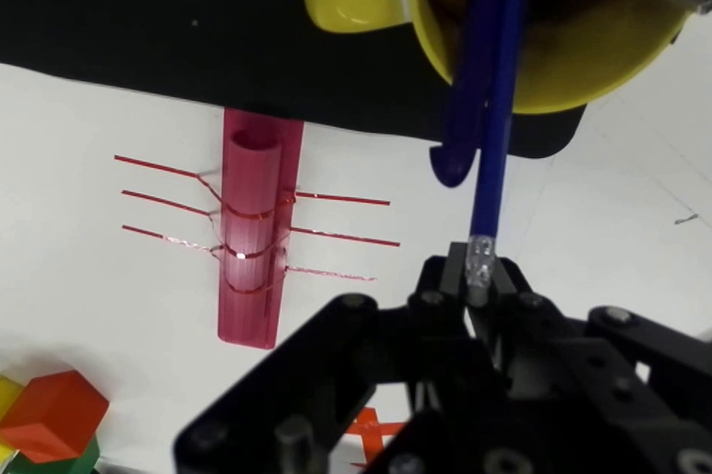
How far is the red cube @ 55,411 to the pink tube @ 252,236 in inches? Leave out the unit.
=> 9.9
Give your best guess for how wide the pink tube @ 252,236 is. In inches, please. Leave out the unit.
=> 1.7
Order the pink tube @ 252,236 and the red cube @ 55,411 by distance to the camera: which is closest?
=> pink tube
